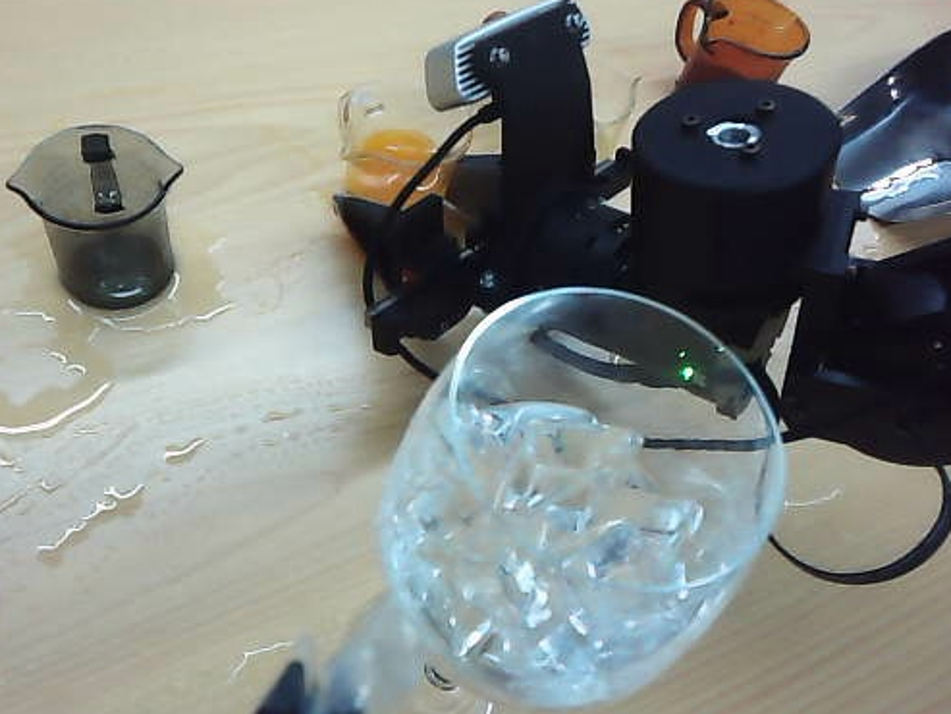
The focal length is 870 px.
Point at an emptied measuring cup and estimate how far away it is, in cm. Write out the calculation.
Pixel: (97, 180)
Edges: (67, 129), (159, 290)
Size in the image = sqrt((159 - 67)^2 + (290 - 129)^2) = 185 px
Real size ≈ 7.9 cm
Distance = focal length * real size / size in the image = 870 * 7.9 / 185 = 37.2 cm
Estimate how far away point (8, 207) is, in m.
0.425
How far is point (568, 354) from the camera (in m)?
0.178
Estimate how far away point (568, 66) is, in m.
0.332
